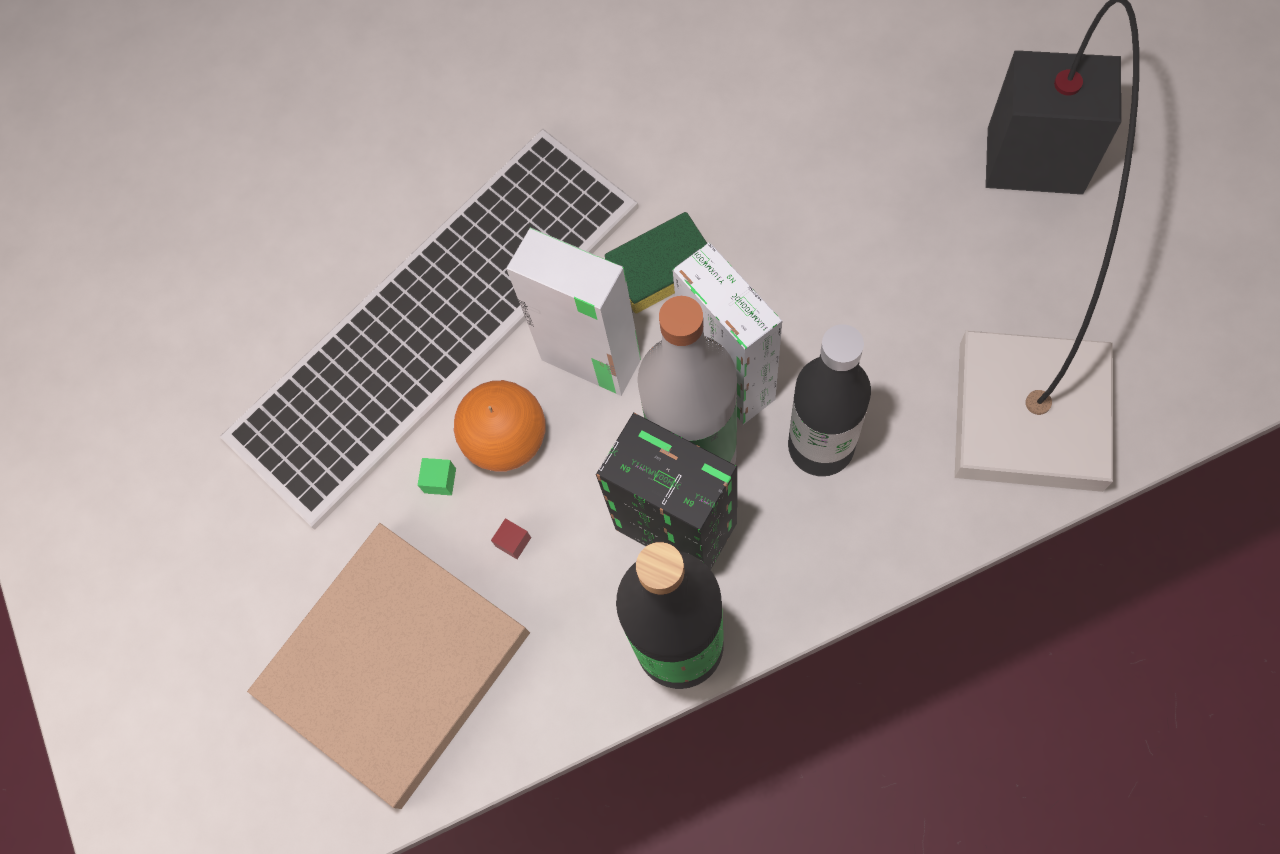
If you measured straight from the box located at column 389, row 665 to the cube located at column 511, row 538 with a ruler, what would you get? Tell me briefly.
Somewhere around 14.9 centimeters.
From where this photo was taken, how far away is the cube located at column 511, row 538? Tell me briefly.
It's 106.9 centimeters away.
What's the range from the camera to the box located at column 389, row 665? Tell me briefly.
Approximately 103.5 centimeters.
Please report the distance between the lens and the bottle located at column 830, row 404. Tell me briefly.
Roughly 94.3 centimeters.
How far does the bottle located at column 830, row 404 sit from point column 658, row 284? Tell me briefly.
Around 25.9 centimeters, point to point.
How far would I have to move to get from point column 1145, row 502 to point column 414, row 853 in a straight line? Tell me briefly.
Approximately 109.6 centimeters.
